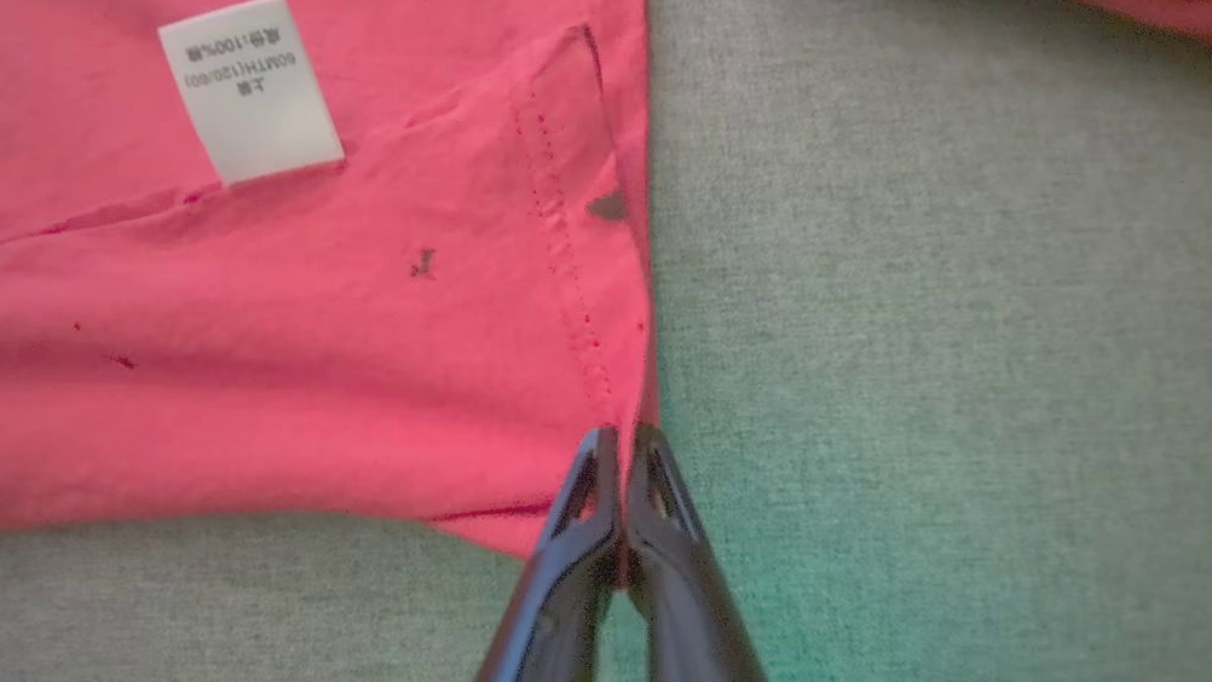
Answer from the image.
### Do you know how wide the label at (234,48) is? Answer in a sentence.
It's about 2.8 centimetres across.

